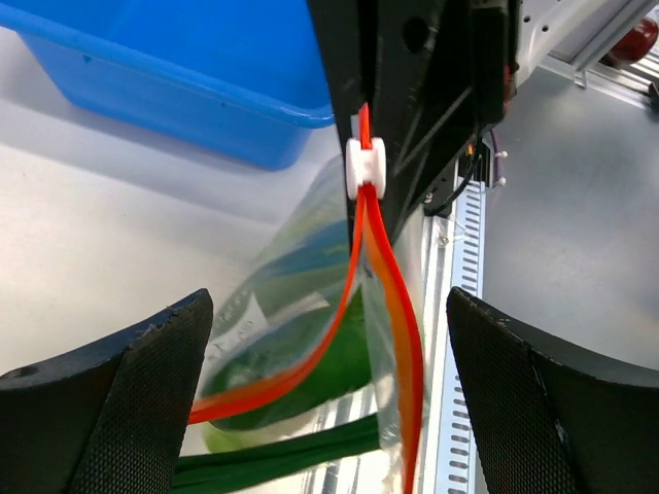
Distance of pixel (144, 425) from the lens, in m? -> Looks like 0.095 m.
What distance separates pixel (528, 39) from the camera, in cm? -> 36.2 cm.
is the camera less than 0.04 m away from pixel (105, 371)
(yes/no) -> no
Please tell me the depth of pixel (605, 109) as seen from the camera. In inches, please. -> I'd estimate 26.0 in.
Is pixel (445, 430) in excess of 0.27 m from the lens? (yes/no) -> yes
